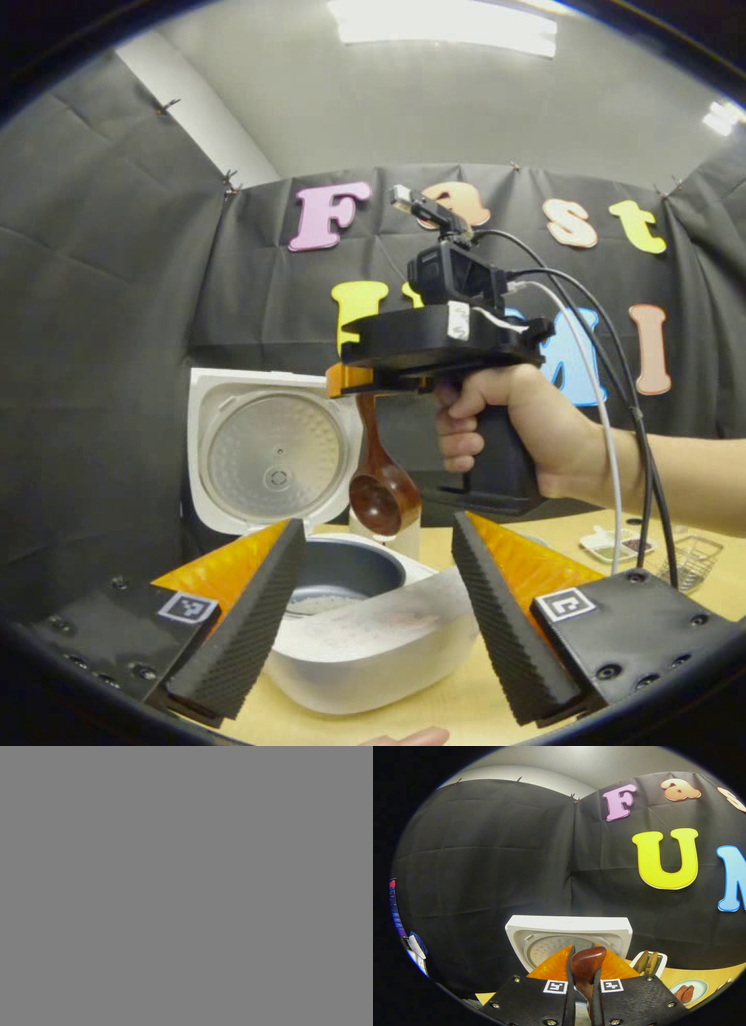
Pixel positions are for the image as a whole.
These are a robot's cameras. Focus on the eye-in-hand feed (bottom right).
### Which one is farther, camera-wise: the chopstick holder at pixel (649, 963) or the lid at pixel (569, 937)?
the chopstick holder

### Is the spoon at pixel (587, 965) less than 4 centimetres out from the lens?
nope

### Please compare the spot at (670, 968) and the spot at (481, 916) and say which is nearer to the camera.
the spot at (670, 968)

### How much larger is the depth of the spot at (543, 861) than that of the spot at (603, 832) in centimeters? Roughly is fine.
15 centimetres

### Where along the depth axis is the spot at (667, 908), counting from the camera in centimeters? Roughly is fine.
41 centimetres

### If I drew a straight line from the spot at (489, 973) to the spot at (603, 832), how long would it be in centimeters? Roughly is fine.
143 centimetres

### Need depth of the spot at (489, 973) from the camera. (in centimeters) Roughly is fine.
68 centimetres

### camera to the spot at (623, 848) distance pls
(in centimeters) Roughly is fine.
61 centimetres

